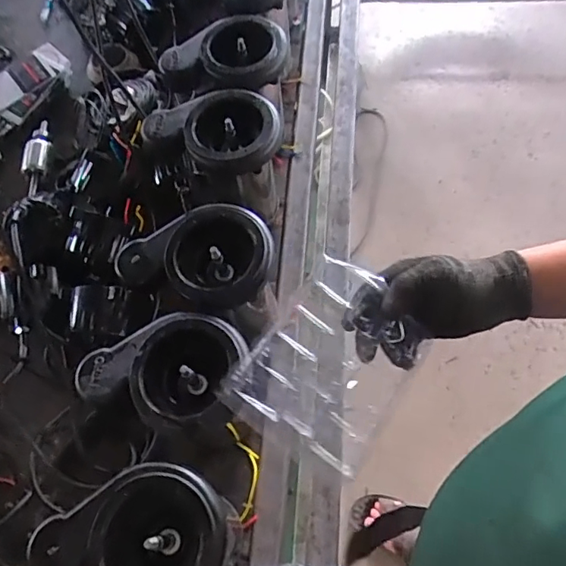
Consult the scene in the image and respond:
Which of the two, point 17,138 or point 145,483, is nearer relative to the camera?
point 145,483

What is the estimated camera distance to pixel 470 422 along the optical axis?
148.6cm

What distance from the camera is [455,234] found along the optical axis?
182.8cm

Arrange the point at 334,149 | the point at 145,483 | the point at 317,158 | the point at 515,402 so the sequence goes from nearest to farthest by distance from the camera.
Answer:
the point at 145,483 → the point at 334,149 → the point at 515,402 → the point at 317,158

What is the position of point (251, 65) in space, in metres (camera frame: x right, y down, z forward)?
(-0.041, -0.285, 0.677)

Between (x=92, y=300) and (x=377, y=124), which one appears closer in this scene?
(x=92, y=300)

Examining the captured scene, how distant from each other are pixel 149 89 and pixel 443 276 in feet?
2.05

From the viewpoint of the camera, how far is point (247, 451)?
0.65 metres

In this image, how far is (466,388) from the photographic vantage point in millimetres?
1481

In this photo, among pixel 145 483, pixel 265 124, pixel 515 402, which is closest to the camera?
pixel 145 483

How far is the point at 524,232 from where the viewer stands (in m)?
1.80

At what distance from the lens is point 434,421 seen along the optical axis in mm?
1493

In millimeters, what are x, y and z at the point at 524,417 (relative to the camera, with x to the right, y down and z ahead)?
(174, 97, 387)

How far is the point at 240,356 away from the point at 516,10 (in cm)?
214.0

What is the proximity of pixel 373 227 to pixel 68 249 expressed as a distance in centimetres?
129.8

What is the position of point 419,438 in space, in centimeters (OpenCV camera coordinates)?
(38.1, 43.1, 149.1)

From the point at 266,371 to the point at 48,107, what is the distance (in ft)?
2.29

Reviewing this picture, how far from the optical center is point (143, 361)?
0.52 meters

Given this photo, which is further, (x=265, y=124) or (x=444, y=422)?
(x=444, y=422)

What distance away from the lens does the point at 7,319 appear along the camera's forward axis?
0.68m

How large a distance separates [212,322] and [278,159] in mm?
408

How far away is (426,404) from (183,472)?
1145 mm

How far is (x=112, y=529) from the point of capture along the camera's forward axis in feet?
1.51
